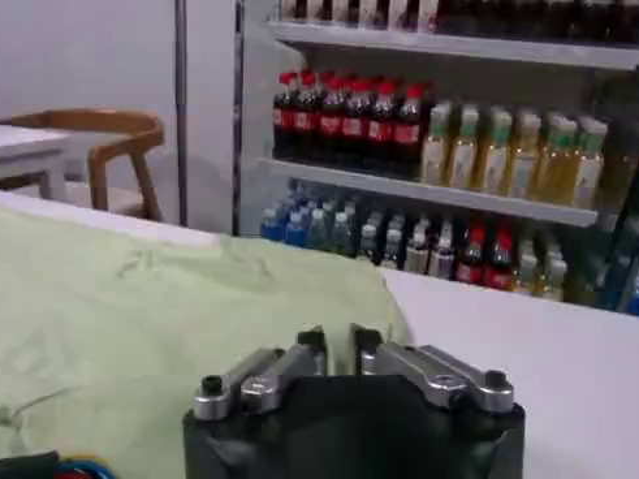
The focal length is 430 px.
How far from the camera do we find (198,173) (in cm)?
202.3

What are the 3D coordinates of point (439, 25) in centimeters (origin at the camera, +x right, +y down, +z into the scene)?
(29.5, -52.5, 105.6)

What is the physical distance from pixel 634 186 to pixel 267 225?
36.42 inches

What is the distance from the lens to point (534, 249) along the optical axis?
120.6cm

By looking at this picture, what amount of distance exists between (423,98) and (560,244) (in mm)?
574

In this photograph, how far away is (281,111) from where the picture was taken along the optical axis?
1.200m

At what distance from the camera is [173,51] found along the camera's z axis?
6.104ft

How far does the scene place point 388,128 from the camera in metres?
1.125

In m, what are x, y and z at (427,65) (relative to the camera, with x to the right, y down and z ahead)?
(0.340, -0.546, 1.354)

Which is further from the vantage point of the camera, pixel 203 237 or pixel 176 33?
pixel 176 33

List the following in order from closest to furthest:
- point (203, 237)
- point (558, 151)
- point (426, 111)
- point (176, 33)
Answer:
point (203, 237) → point (558, 151) → point (426, 111) → point (176, 33)

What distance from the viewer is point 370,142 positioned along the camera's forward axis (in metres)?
1.161

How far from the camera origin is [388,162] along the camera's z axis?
46.39 inches

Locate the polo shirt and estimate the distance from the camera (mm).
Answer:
[104, 326], 321 mm

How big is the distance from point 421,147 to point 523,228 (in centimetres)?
40.2

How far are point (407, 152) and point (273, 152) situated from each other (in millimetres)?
388

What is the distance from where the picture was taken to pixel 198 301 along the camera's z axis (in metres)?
0.363

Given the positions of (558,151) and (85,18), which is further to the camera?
(85,18)
